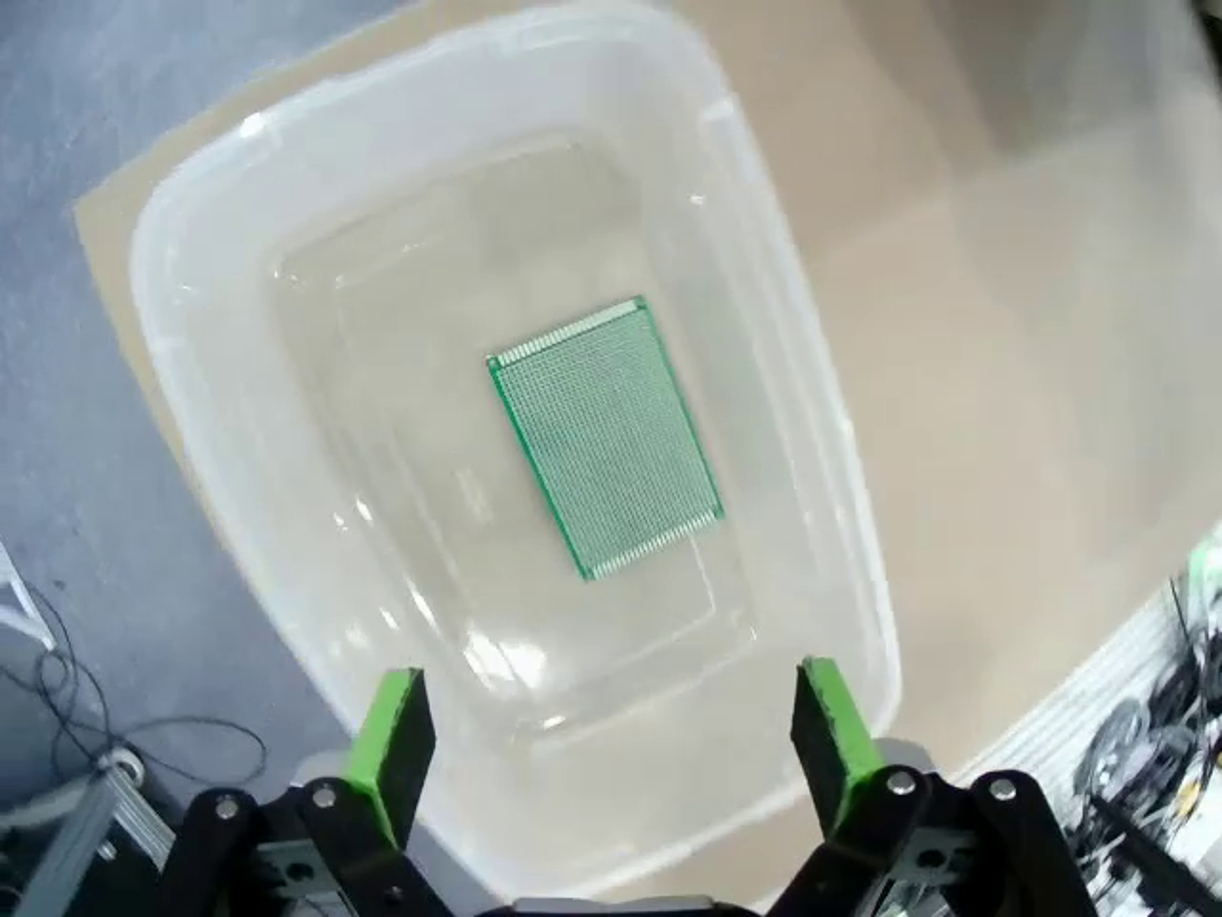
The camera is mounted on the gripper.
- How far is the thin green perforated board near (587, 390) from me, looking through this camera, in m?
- 0.321 m.
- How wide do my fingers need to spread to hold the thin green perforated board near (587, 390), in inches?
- 3.1 in.
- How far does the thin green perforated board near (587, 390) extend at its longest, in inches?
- 4.7 in.
